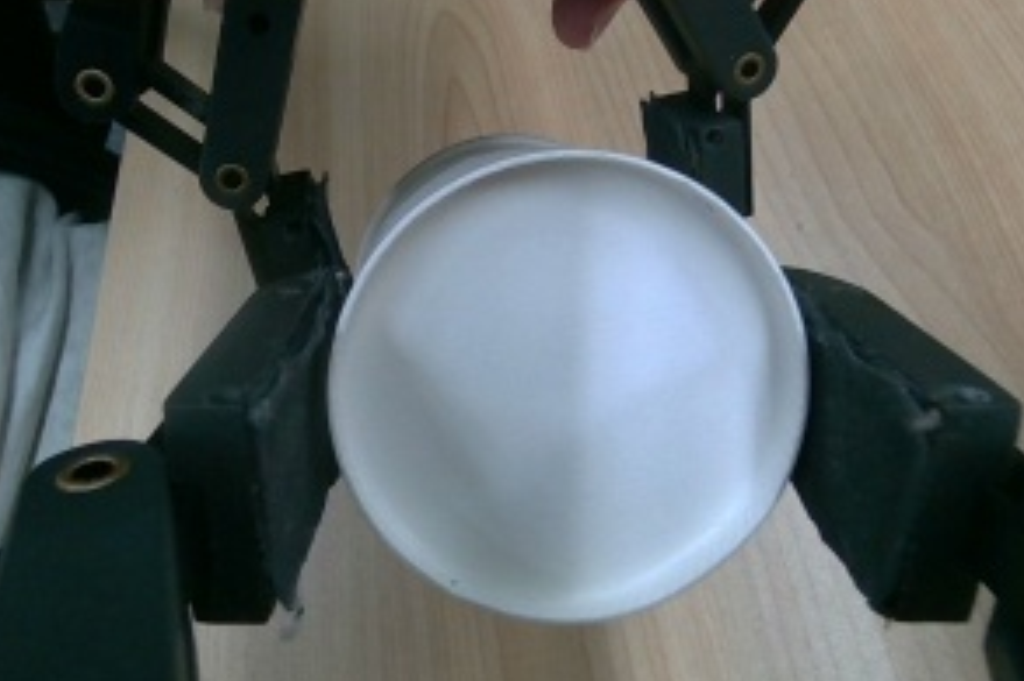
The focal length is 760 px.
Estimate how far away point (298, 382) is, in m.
0.076
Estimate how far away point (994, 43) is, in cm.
25.2
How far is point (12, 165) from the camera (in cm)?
29.5
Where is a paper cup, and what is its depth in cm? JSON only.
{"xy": [567, 371], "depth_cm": 8.3}
